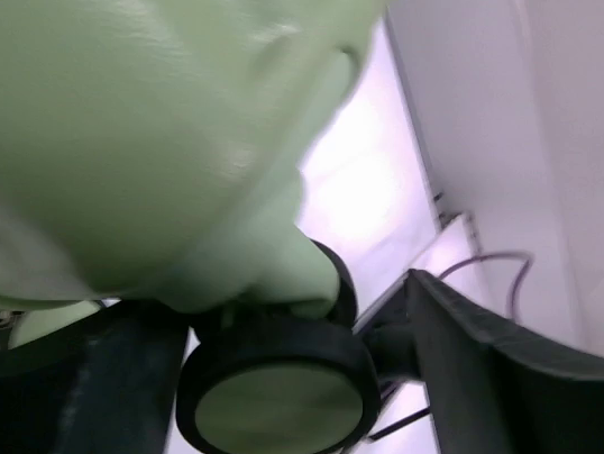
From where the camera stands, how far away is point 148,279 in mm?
90

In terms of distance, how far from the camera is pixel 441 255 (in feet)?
2.077

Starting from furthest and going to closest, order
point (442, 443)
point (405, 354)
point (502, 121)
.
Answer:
point (502, 121)
point (405, 354)
point (442, 443)

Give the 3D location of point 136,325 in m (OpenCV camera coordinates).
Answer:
(-0.038, 0.023, 0.102)

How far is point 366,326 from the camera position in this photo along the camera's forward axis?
1.618 feet

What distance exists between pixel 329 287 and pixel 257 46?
0.224 ft

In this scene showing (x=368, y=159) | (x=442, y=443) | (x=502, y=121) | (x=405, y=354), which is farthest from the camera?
(x=502, y=121)

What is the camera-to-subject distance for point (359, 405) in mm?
123

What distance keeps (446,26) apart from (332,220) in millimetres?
352

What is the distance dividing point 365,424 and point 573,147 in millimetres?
601

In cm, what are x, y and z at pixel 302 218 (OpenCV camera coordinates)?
(0.1, -0.8, 44.0)

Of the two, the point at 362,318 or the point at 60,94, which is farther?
the point at 362,318

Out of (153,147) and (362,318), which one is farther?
(362,318)

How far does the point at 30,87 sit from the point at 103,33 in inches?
0.53

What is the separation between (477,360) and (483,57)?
0.619m

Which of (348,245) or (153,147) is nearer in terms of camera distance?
(153,147)

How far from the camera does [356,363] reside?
0.390ft

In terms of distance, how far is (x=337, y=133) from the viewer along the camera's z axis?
48.6 cm

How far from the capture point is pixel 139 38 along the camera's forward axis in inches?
2.77

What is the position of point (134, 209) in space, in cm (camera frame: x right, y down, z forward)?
(-3.0, -0.3, 7.9)

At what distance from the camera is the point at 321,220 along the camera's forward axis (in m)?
0.458

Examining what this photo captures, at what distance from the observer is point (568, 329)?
2.306ft

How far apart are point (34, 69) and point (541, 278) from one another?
0.767 m
